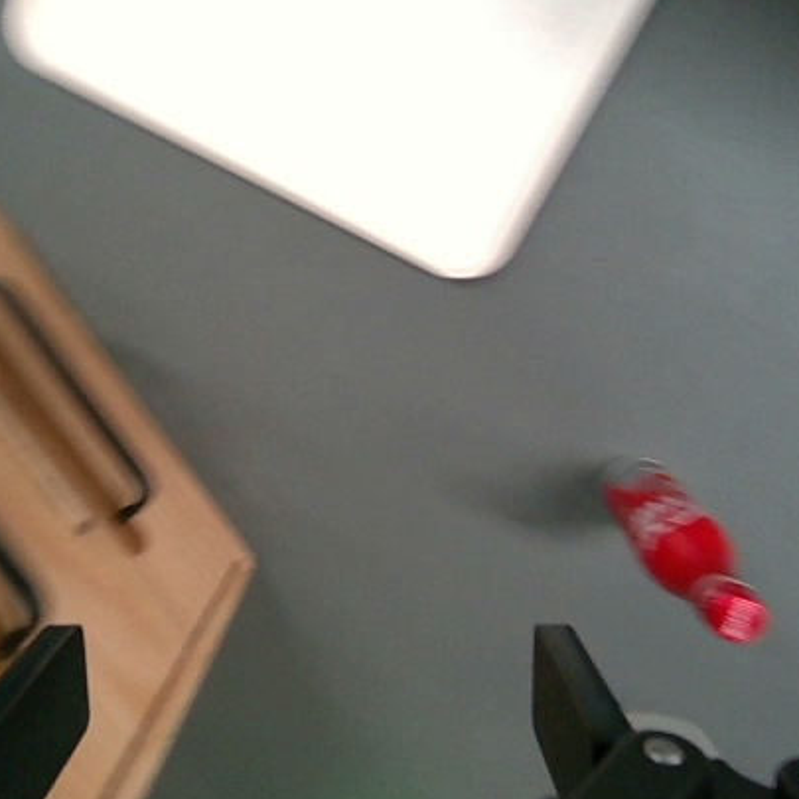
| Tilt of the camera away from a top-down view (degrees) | 13 degrees |
